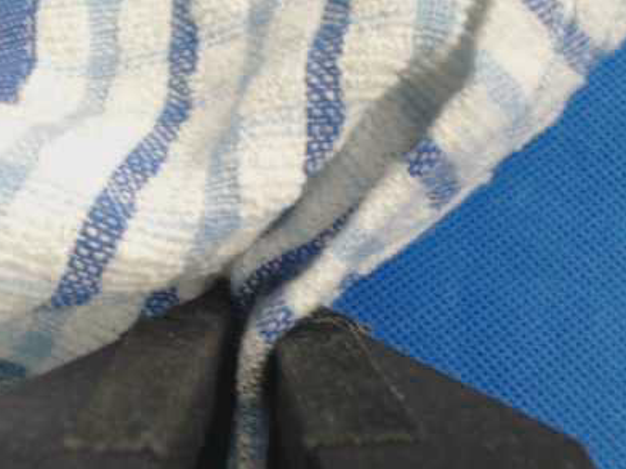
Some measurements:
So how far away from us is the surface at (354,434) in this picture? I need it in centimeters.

about 8.7 cm

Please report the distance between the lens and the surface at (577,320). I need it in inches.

about 6.3 in

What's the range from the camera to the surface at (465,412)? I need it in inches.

about 3.6 in

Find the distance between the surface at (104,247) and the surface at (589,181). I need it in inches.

about 3.4 in

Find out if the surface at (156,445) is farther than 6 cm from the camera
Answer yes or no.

yes

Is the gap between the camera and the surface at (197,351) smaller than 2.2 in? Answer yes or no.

no

